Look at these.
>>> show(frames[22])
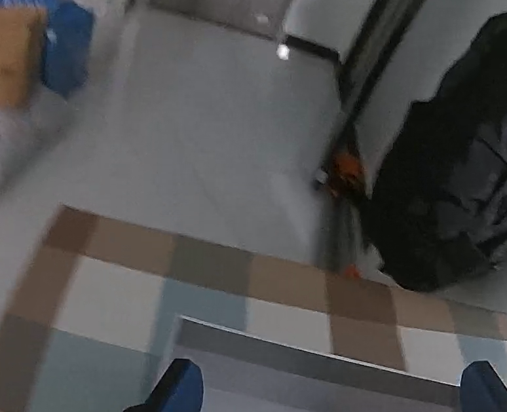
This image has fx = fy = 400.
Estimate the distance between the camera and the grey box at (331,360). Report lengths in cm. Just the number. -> 19.6
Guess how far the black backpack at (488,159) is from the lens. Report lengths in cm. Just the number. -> 42.6
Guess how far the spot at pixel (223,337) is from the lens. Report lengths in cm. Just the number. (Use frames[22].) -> 19.6
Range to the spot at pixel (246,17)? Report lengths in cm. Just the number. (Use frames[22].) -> 227.4
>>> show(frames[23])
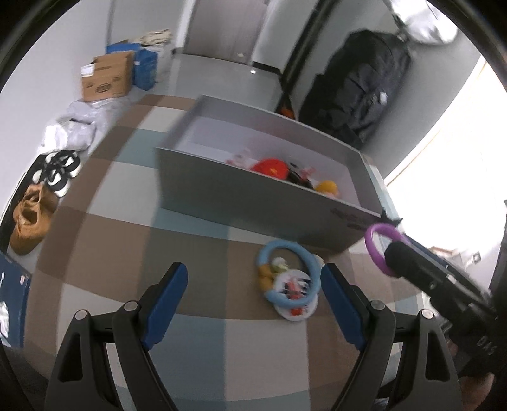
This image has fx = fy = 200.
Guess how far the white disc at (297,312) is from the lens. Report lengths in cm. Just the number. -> 13.2
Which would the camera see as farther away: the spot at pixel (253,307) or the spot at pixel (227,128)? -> spot at pixel (227,128)
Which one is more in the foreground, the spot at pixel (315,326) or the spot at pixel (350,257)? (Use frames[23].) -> spot at pixel (315,326)
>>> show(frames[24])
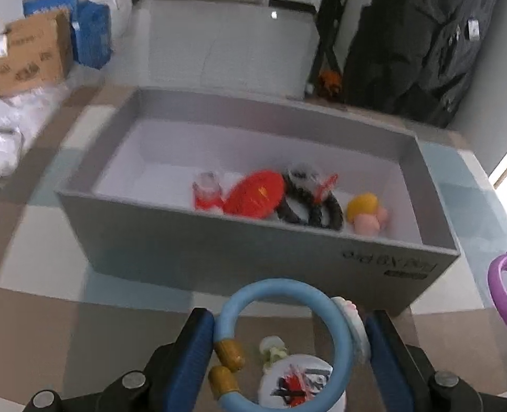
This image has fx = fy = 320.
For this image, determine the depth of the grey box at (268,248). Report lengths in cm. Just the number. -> 13.2
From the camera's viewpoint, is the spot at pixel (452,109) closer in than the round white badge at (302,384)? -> no
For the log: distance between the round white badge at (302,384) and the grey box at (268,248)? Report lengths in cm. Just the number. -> 6.7
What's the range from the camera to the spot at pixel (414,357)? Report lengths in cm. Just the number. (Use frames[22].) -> 28.8
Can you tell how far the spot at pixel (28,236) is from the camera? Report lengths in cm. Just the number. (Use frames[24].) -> 17.4
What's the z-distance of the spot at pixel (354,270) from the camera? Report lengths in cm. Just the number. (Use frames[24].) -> 13.8
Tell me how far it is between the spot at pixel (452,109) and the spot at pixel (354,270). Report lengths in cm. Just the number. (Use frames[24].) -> 44.3
